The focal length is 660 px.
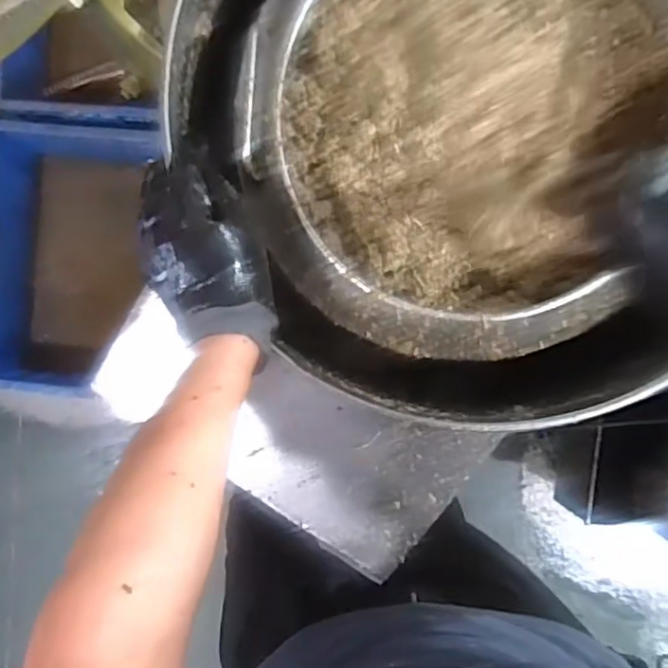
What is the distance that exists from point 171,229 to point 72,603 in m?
0.268

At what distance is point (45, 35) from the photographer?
1186 mm

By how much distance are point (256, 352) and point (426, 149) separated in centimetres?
24.9

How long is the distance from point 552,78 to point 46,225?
1.036m

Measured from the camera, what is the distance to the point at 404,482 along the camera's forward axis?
0.541 m

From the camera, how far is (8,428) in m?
1.289

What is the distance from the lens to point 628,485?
1.113 metres

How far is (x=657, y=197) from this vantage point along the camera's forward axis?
14.82 inches

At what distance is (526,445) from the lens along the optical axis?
4.437 ft

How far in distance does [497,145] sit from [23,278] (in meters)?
1.014

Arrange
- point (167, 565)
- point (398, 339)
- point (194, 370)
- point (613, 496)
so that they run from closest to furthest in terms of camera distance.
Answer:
point (167, 565)
point (194, 370)
point (398, 339)
point (613, 496)

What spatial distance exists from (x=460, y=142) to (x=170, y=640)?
17.84 inches

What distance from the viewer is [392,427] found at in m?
0.536

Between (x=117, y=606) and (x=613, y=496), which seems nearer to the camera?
(x=117, y=606)

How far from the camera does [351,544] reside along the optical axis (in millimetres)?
554

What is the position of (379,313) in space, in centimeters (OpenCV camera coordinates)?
(3.1, -1.4, 54.0)

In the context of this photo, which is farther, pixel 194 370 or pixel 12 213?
pixel 12 213

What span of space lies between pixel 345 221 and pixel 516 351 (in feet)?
0.588

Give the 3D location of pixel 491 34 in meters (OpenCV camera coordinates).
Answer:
(0.120, -0.241, 0.583)

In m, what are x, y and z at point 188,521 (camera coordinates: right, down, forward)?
(-0.081, 0.104, 0.344)

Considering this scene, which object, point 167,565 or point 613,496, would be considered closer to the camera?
point 167,565

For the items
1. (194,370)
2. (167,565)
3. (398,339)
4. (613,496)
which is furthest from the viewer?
(613,496)

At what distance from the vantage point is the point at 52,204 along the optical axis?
1283 mm
